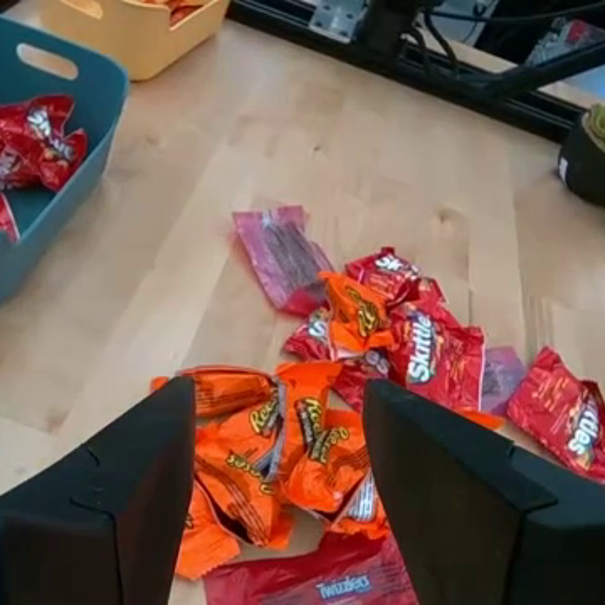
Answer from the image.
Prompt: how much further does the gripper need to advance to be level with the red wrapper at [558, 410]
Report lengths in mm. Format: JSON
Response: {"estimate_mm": 224}

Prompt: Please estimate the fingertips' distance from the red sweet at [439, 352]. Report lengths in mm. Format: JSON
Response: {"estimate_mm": 278}

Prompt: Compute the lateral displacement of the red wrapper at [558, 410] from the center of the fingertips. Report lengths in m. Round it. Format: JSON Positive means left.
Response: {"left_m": -0.20}

